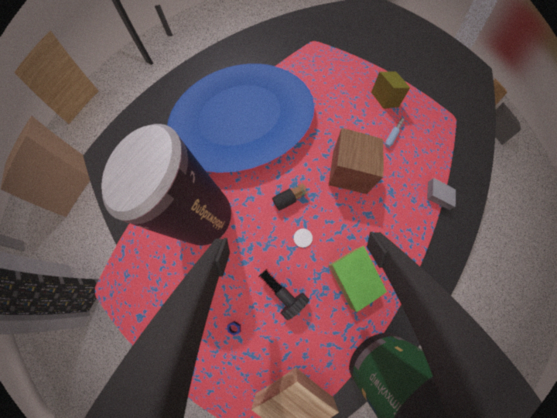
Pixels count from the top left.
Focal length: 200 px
[request] Which is nearer to the camera, would you say: the coin near [302, 238] or the can near [164, 188]? Return JSON.
[reply] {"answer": "can"}
[request] Tell me how far into the scene the plug near [289, 197] sits, measured from the camera. (in centimetres) Return JSON.
[reply] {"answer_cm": 20.2}
[request] what is distance of the nut near [230, 330] to the camera
(in centimetres) Return JSON.
[reply] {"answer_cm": 17.5}
